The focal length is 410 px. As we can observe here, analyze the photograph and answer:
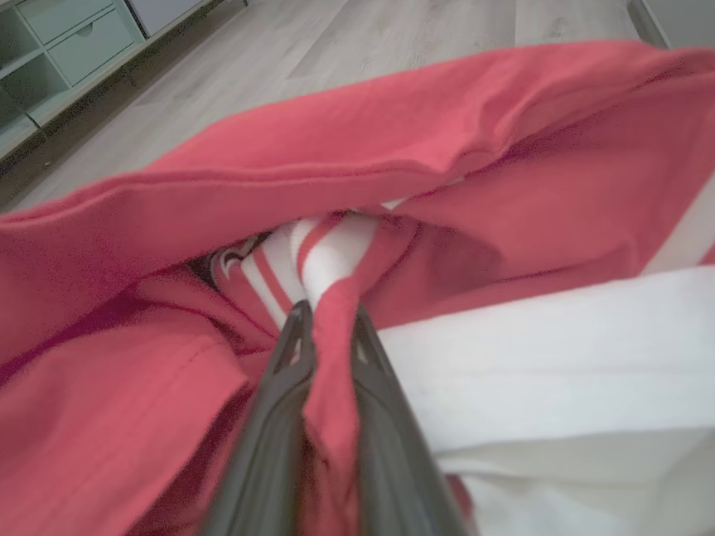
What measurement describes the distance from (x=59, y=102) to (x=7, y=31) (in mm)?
251

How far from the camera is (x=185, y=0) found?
6.191ft

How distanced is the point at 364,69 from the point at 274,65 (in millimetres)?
436

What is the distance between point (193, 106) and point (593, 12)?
129.8 centimetres

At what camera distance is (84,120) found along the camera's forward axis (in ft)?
5.473

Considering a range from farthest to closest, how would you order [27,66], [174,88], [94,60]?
1. [174,88]
2. [94,60]
3. [27,66]

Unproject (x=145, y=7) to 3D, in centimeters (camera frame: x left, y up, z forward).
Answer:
(90.3, 111.8, 166.3)

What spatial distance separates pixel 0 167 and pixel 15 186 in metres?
0.184

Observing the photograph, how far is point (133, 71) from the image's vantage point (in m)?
1.999

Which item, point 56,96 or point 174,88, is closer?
point 56,96

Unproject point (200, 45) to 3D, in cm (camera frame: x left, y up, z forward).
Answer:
(79.3, 113.3, 201.3)

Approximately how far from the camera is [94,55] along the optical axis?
1.473 m

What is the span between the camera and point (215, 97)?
1454mm

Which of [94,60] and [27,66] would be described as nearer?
[27,66]

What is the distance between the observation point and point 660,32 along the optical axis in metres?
0.780

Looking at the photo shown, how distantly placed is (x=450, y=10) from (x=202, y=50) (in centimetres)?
117.5

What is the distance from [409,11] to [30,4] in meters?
1.327

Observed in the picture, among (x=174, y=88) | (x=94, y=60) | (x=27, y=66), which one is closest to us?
(x=27, y=66)

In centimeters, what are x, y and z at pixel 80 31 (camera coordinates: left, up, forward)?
(102.1, 88.1, 141.4)

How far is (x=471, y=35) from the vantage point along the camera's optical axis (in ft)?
4.175

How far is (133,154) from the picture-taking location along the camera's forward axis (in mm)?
1296

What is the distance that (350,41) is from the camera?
1504 millimetres
